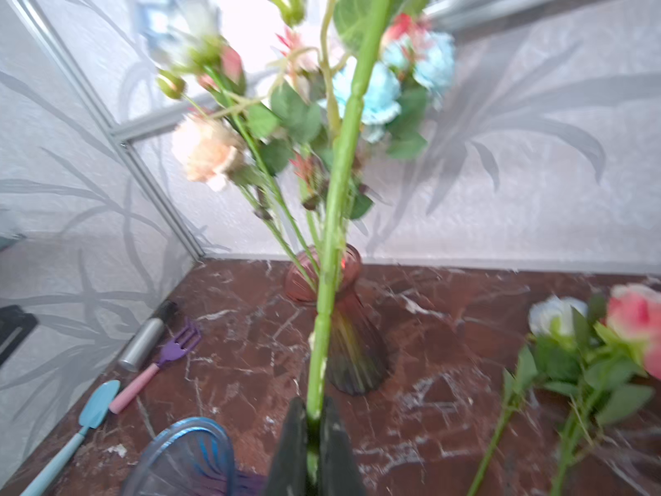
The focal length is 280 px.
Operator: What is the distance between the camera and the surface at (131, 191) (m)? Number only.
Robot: 0.742
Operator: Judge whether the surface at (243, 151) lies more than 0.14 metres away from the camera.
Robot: yep
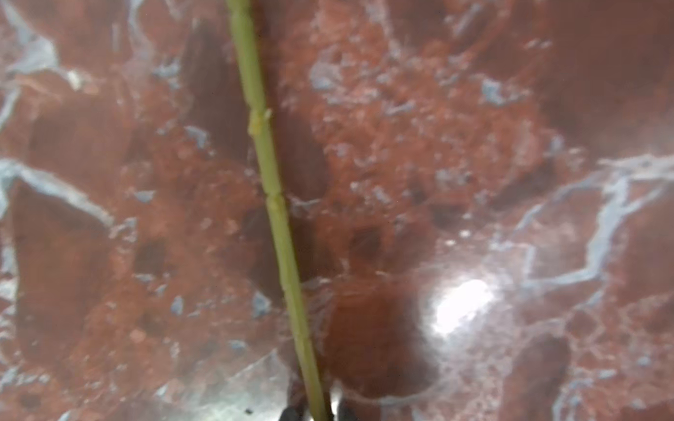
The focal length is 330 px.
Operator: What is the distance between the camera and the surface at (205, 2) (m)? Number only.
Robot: 0.076
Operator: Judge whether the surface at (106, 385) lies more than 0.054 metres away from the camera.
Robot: yep
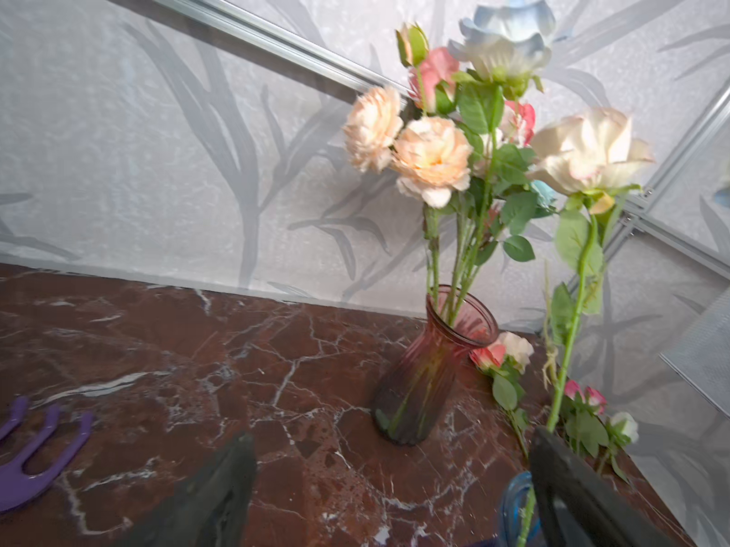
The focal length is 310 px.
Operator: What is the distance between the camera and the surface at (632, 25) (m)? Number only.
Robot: 0.474
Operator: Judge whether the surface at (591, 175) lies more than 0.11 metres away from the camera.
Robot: yep
